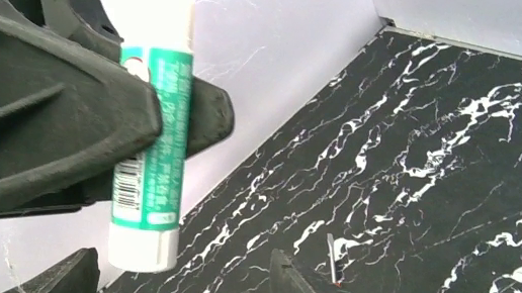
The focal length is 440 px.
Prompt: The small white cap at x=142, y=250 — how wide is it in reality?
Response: My estimate is 1.1 cm.

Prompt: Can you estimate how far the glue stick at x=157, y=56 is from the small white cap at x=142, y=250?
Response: Just about 5.0 cm.

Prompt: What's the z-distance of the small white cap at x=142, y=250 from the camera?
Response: 11.5 cm from the camera.

